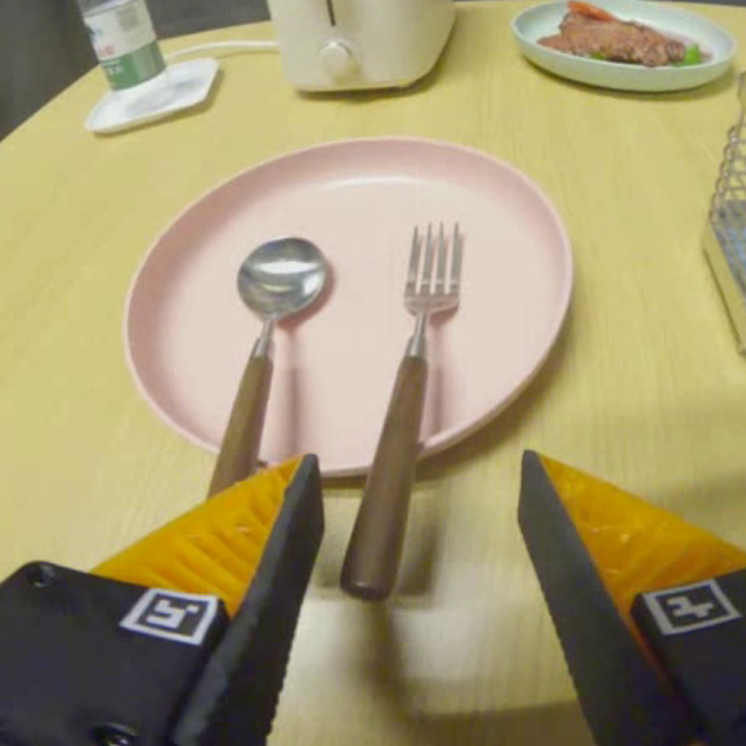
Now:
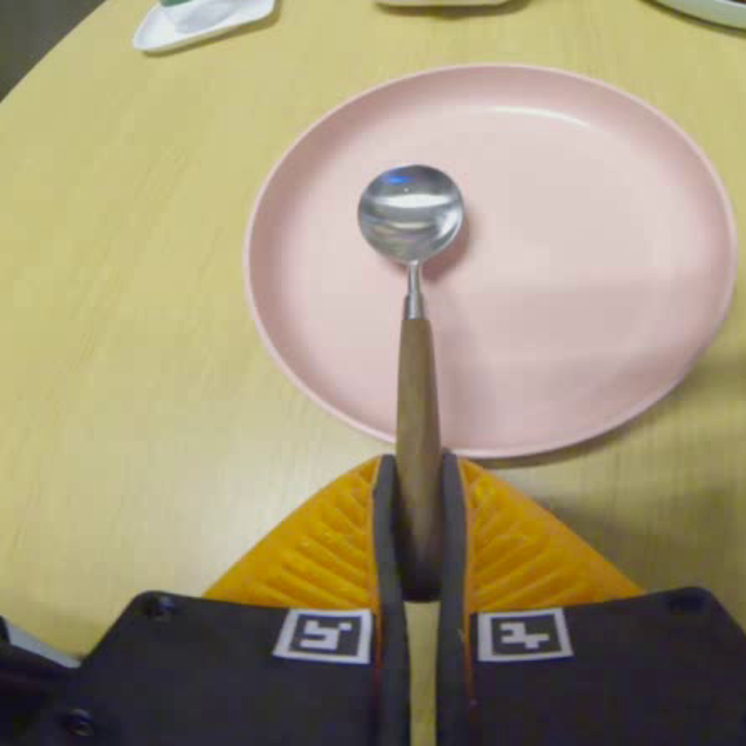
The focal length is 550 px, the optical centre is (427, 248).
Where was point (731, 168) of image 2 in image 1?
[599, 219]
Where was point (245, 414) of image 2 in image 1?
[122, 440]
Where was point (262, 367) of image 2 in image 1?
[141, 402]
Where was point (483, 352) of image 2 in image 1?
[326, 390]
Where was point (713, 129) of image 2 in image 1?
[586, 185]
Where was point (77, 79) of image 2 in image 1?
[35, 155]
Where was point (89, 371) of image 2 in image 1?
[6, 400]
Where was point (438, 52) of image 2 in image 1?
[338, 133]
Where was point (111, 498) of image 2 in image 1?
[7, 505]
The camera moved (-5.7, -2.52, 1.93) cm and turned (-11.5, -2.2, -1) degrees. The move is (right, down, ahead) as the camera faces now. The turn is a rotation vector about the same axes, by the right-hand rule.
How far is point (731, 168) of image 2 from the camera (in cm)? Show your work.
Match in image 1: (599, 219)
Lens distortion: too large to triangulate
Estimated depth: about 26.3 cm
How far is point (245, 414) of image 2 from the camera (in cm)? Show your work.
Match in image 1: (122, 440)
Lens distortion: too large to triangulate
Estimated depth: about 21.2 cm
